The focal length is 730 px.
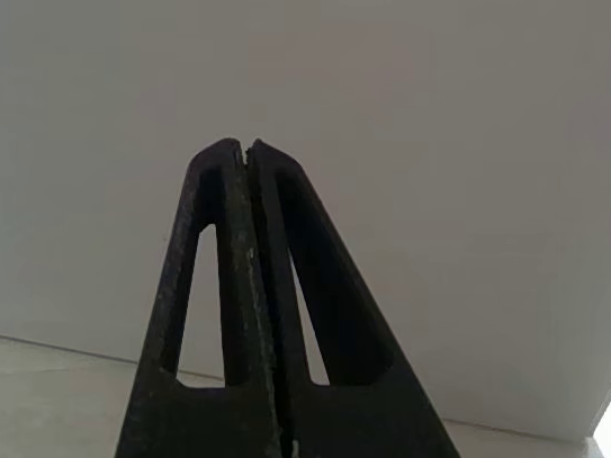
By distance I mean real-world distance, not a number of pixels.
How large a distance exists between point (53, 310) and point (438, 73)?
1.905 ft

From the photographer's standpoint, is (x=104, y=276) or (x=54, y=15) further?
(x=104, y=276)

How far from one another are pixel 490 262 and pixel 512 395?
8.57 inches

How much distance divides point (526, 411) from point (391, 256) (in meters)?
0.285

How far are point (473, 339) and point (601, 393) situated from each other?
0.503ft

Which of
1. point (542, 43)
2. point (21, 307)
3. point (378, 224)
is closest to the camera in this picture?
point (542, 43)

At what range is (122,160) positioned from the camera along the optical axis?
2.389 feet

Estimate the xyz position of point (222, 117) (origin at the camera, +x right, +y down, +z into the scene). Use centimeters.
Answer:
(-8.0, -10.3, 67.4)

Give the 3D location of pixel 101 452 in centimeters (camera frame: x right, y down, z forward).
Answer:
(-25.0, 27.4, 87.0)

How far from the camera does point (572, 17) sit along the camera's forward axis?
572mm

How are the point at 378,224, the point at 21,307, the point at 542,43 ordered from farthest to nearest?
the point at 21,307, the point at 378,224, the point at 542,43

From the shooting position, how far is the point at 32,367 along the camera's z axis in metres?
0.960

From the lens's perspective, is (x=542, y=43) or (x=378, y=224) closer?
(x=542, y=43)

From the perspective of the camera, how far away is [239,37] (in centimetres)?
61.5

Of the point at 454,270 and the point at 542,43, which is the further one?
the point at 454,270

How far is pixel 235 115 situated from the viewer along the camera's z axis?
0.672 meters

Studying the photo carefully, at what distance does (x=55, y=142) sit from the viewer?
2.373 feet

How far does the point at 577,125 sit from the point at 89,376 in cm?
66.4

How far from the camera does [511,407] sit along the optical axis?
35.85 inches

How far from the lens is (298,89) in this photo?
643mm

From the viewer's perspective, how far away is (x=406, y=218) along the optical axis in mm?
728

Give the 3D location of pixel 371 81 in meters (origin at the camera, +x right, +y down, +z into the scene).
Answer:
(0.052, -0.124, 0.629)

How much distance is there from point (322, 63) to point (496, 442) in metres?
0.551
